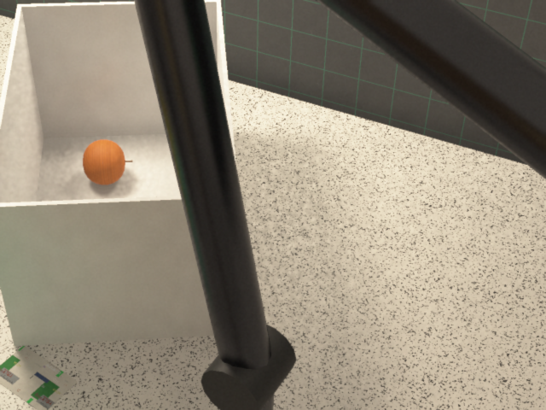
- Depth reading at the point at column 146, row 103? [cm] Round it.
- 140 centimetres.
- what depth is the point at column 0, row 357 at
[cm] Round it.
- 114 centimetres.
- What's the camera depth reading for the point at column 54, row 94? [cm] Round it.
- 138 centimetres.
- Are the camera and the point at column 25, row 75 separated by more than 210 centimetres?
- No.
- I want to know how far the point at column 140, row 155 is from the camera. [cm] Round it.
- 140 centimetres.
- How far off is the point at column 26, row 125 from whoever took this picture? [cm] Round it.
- 127 centimetres.
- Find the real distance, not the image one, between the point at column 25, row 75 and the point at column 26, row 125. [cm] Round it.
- 7 centimetres.
